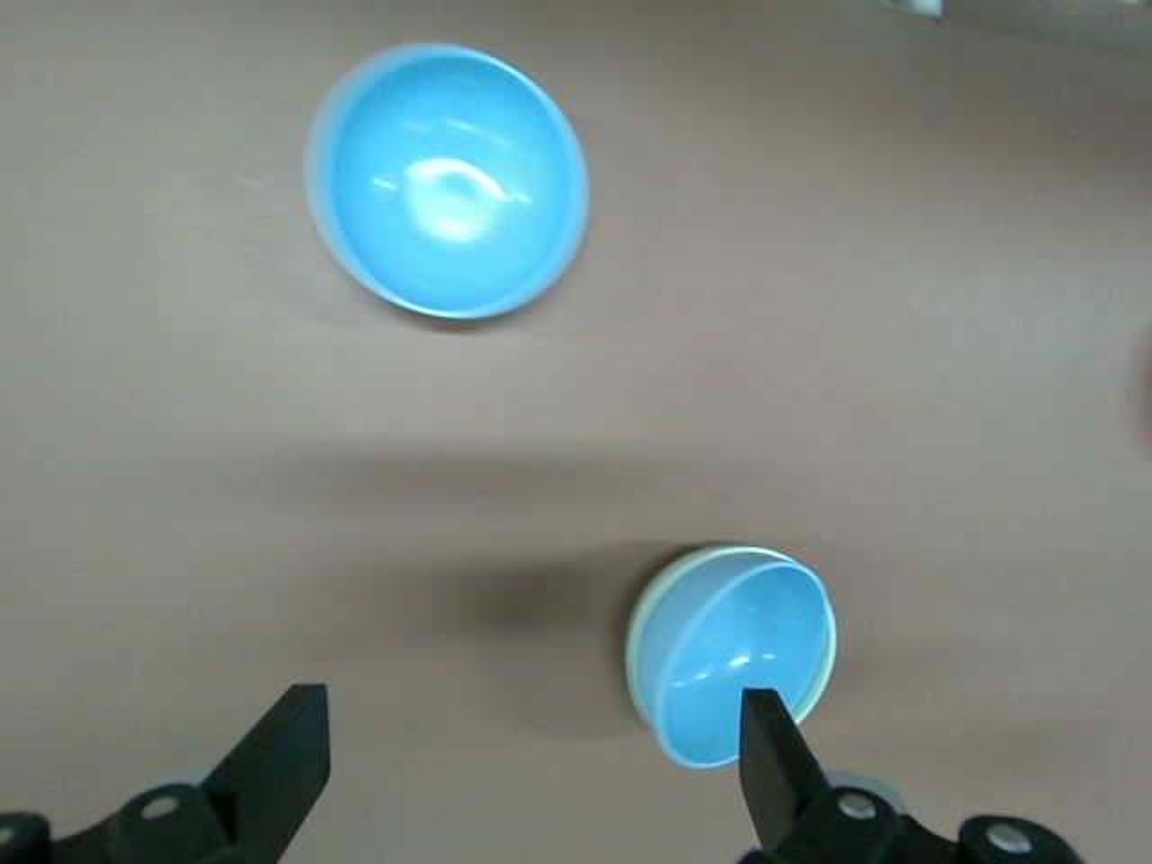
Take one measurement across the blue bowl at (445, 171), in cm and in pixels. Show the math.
Actual span: about 13.7 cm
Edge pixels: (447, 45), (447, 317)
Apparent span = 317 - 45 = 272 px
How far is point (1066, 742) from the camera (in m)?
0.556
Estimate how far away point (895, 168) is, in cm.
45.8
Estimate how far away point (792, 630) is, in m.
0.441
